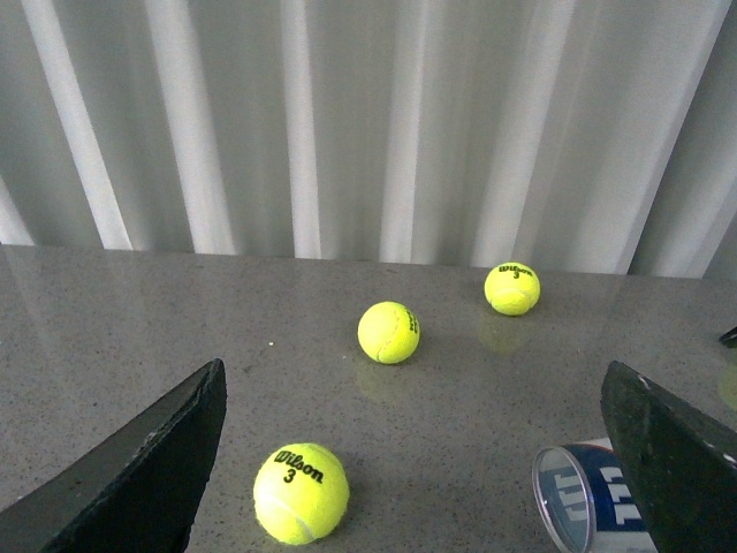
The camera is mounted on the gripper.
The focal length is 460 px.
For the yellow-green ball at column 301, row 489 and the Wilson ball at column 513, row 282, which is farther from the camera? the Wilson ball
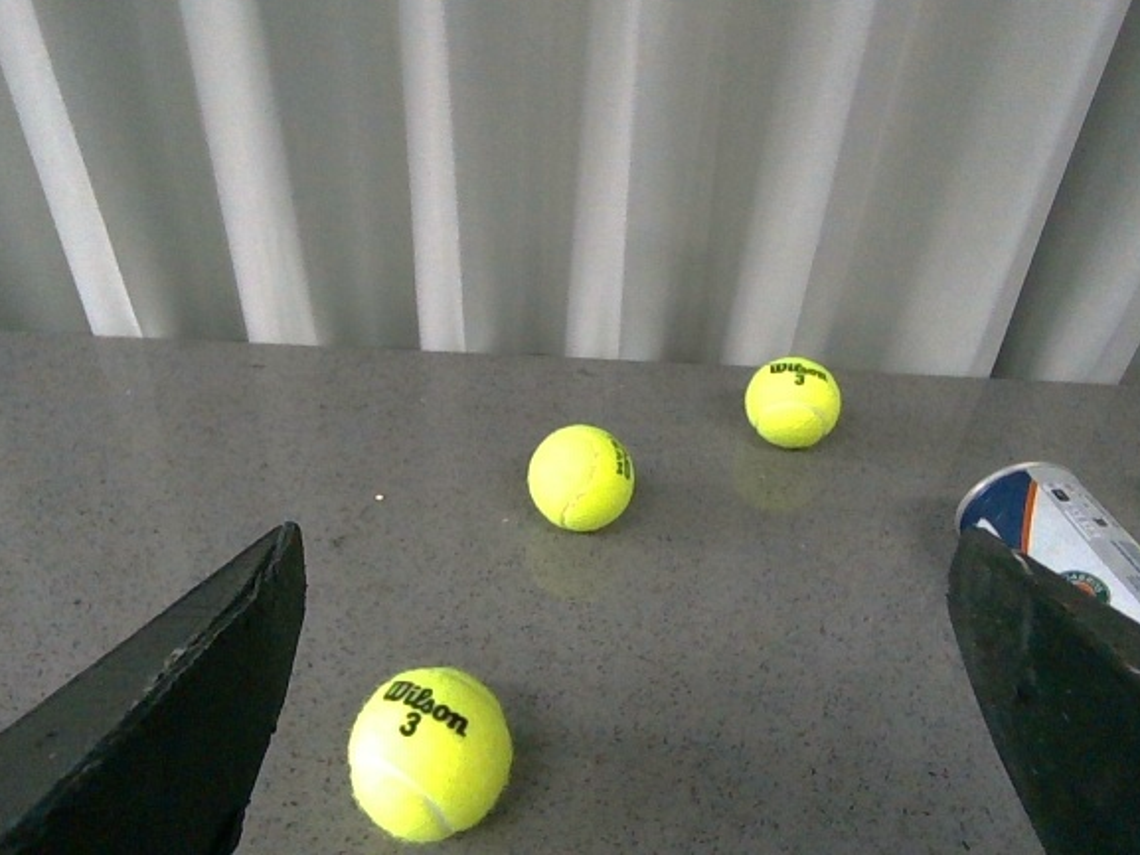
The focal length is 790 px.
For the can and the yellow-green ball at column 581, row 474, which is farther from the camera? the yellow-green ball
